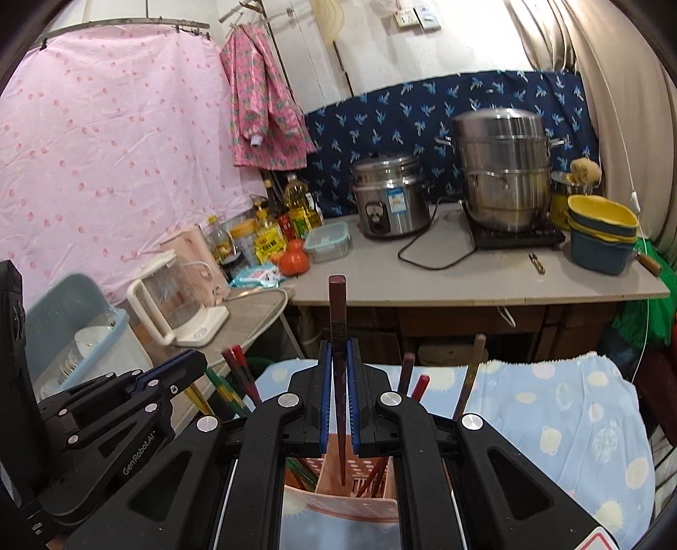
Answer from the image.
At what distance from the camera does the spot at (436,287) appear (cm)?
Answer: 56.6 cm
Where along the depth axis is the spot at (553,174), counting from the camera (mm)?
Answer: 600 mm
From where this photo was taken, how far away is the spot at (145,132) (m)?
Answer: 0.566 m
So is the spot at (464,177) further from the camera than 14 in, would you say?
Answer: yep
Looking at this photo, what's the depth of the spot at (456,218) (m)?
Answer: 0.876 m
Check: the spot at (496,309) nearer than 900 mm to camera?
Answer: yep
